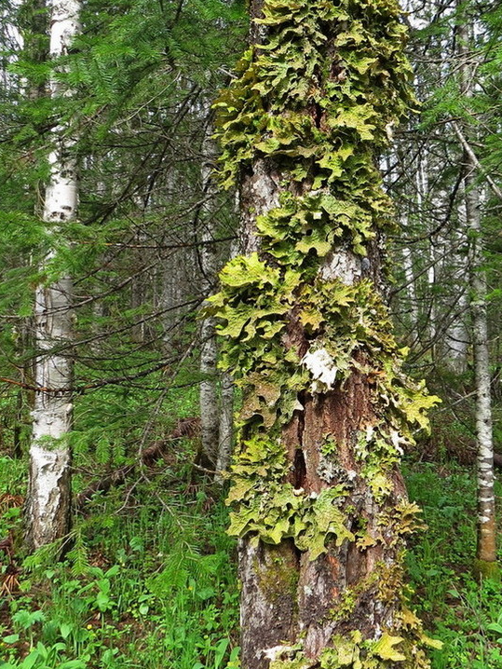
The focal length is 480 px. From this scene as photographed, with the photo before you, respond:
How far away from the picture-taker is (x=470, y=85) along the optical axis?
218 centimetres

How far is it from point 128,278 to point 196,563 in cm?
155

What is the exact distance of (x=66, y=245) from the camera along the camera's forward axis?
2662mm

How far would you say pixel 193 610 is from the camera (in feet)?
11.3

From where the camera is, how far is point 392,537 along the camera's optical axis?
4.33 feet

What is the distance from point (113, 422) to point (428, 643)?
2097mm

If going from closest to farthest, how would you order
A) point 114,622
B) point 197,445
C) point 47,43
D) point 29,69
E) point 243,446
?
1. point 243,446
2. point 29,69
3. point 114,622
4. point 47,43
5. point 197,445

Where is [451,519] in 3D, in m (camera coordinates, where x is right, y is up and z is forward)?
(1.90, -1.69, 4.61)

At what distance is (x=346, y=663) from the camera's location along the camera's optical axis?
124 cm

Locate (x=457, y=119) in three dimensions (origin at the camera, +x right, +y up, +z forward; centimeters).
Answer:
(111, 115, 233)

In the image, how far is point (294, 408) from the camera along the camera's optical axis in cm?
129

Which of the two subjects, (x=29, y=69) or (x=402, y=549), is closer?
(x=402, y=549)

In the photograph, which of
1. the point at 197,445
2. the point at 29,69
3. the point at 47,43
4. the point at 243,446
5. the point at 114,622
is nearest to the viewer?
the point at 243,446

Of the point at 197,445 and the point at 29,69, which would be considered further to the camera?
the point at 197,445

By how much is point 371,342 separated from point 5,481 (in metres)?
5.19

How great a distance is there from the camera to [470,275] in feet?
11.8

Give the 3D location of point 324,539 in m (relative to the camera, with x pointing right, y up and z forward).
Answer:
(0.19, -0.49, 1.25)

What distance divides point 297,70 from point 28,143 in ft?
8.20

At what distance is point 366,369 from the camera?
130 centimetres

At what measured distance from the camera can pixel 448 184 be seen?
14.6 feet

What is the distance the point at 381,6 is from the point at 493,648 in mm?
3554

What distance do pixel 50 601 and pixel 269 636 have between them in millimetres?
2755

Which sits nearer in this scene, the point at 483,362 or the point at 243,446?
the point at 243,446
